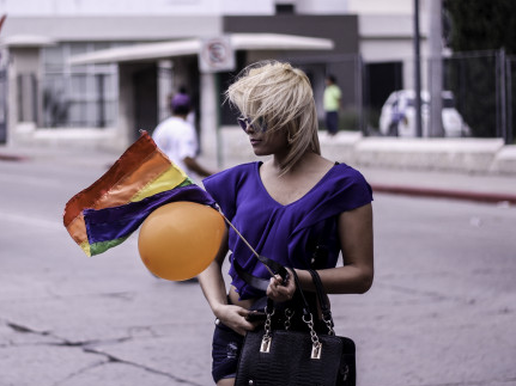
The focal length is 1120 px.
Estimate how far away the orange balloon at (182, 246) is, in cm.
289.6
